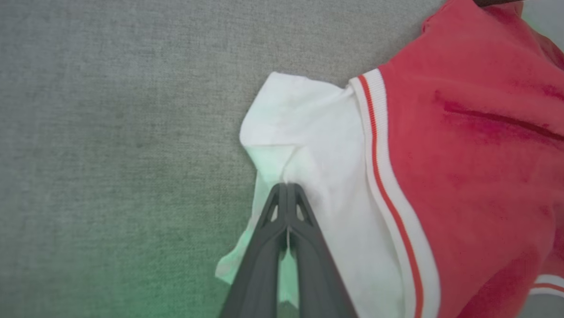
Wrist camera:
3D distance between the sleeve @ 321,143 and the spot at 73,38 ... 13.0 centimeters
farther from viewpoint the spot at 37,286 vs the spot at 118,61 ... the spot at 118,61
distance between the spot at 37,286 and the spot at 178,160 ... 7.0 centimeters
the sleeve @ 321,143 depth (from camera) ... 11.9 centimeters
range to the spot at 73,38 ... 10.8 centimeters
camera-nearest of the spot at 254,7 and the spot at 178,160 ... the spot at 178,160
